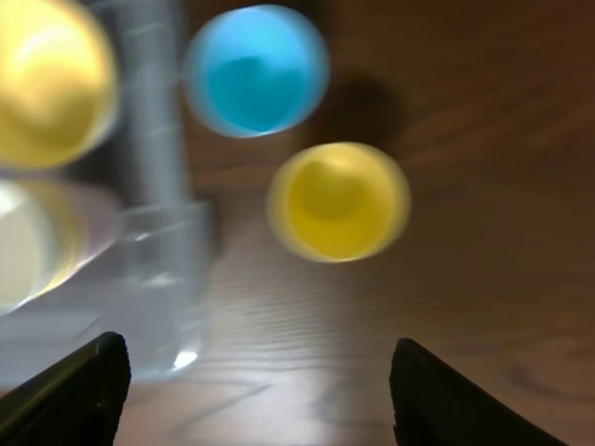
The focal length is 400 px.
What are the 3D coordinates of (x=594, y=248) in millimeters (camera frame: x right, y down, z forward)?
(234, 20, 344)

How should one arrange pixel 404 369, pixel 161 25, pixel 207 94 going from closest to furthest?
1. pixel 404 369
2. pixel 207 94
3. pixel 161 25

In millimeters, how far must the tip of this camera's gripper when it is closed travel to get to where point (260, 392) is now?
300

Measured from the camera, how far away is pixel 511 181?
33.5cm

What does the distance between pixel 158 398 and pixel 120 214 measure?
7.02 inches

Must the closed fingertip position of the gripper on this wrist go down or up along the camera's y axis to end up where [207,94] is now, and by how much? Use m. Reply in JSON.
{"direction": "up", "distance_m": 0.114}

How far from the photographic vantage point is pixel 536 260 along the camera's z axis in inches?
13.62

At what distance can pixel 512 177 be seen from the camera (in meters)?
0.335

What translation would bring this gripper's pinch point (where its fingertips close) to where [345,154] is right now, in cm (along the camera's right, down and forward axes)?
(3.9, -7.7, 15.7)

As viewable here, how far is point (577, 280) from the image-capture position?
349 millimetres

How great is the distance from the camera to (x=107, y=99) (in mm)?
266

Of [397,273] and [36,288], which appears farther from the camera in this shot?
[397,273]

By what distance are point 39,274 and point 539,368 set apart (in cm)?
39.1

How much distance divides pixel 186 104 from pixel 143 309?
18.6 centimetres

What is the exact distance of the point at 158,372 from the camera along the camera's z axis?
14.38 inches

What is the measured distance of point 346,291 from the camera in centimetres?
35.1

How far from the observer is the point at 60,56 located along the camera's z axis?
28.0 cm

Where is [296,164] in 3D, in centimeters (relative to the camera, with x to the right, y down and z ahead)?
(-0.1, -3.7, 25.1)

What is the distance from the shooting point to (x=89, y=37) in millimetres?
251

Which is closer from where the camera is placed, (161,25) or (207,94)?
(207,94)

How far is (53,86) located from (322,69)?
20.9cm

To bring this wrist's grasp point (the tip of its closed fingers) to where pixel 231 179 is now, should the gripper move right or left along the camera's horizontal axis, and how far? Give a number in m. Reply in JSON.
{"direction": "left", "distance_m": 0.046}

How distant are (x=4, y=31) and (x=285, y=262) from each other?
0.873ft

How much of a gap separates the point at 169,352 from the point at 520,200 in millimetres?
326

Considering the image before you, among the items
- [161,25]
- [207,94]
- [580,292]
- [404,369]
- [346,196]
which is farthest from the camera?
[580,292]

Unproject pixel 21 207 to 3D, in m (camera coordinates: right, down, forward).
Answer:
(-0.153, -0.009, 0.207)
